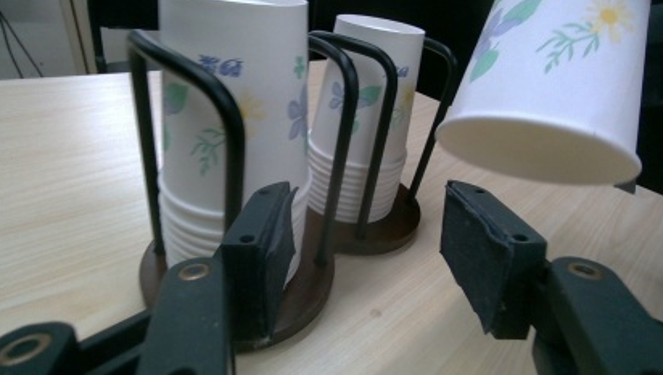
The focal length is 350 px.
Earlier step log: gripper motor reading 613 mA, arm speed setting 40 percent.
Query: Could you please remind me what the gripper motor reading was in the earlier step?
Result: 613 mA
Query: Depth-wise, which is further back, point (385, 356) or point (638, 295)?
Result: Point (638, 295).
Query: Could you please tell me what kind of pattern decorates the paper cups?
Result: Flowers and leaves
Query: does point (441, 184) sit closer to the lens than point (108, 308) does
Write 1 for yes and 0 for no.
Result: 0
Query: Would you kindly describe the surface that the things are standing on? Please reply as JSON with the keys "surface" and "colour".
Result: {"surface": "wood-grain tabletop", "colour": "light brown"}
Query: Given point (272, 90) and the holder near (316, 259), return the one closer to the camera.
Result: Point (272, 90).
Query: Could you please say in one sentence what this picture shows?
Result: A dark two-jawed gripper is in front of stacks of white floral paper cups in black-railed holders on a table, with another cup upside down at the upper right.
